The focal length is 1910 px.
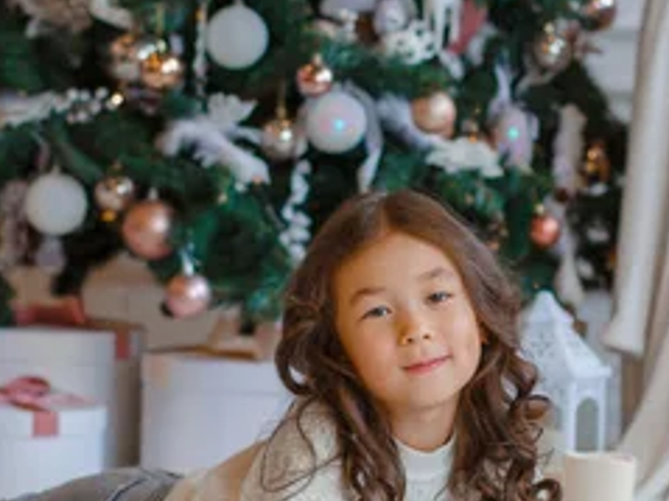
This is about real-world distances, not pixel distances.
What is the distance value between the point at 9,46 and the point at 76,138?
0.17 metres

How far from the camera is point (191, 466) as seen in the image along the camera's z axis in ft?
9.62

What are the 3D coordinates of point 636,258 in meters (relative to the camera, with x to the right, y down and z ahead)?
(0.45, 0.01, 2.85)

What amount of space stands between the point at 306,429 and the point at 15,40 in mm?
1362

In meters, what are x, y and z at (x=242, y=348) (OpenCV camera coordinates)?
(-0.15, 0.15, 3.02)

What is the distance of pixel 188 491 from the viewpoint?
6.22 feet

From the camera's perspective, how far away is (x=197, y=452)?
2931 millimetres

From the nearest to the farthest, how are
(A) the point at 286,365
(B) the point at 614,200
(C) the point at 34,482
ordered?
(A) the point at 286,365 → (C) the point at 34,482 → (B) the point at 614,200

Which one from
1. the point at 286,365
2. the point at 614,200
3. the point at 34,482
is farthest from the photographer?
the point at 614,200

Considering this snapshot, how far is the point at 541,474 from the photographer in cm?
187

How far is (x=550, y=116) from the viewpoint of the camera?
10.5 ft

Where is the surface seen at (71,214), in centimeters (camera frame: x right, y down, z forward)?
(-39, -5, 286)

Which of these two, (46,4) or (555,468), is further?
(46,4)

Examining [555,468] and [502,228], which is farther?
[502,228]

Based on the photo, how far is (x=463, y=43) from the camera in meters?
3.08

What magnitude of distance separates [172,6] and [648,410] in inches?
36.1

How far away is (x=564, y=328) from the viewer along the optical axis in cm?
282

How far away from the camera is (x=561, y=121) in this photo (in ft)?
10.9

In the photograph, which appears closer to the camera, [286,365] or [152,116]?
[286,365]

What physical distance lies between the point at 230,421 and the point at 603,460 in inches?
40.7

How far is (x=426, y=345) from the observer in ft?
5.50

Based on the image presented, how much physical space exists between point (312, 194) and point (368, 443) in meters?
1.33

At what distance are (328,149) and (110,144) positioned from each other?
0.33m
